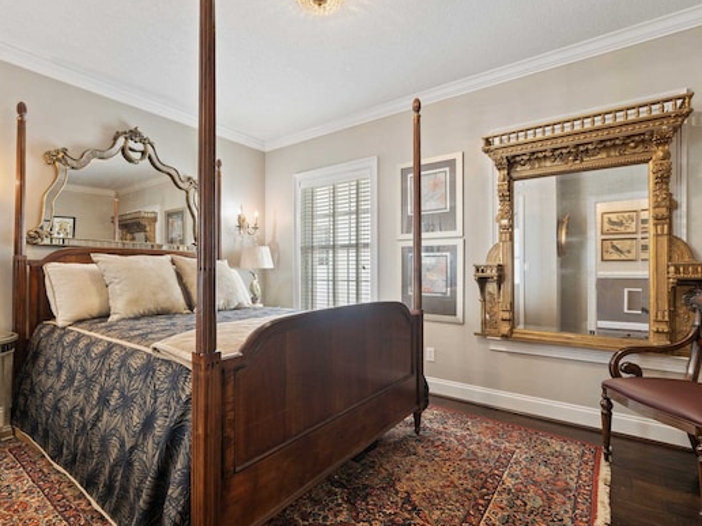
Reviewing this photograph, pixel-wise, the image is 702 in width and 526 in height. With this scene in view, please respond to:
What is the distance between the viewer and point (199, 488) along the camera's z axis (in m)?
1.21

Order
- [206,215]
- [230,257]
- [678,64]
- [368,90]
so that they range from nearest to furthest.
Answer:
[206,215]
[678,64]
[368,90]
[230,257]

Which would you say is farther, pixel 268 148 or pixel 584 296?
pixel 268 148

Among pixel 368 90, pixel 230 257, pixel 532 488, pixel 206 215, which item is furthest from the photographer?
pixel 230 257

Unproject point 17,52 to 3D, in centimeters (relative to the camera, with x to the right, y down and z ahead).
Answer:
(-234, -148, 244)

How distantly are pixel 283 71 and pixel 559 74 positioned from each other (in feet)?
6.79

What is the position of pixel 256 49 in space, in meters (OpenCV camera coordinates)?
(-0.68, -1.53, 2.61)

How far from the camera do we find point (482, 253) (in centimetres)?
316

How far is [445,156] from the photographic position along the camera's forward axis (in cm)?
331

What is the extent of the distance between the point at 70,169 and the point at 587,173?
3.80 m

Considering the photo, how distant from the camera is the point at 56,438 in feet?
6.44

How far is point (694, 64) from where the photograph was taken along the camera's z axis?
2448mm

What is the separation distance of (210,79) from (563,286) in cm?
272

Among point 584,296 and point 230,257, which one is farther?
point 230,257

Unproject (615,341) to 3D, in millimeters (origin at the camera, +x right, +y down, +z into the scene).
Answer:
(1728, 514, 2646)

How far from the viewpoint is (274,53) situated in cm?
267

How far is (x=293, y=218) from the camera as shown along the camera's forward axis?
4318mm

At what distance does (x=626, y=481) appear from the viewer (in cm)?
208

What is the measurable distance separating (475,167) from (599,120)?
0.85 meters

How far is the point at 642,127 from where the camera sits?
97.1 inches

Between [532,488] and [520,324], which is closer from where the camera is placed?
[532,488]

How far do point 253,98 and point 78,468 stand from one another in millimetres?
2995

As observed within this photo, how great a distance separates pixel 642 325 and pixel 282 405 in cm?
242
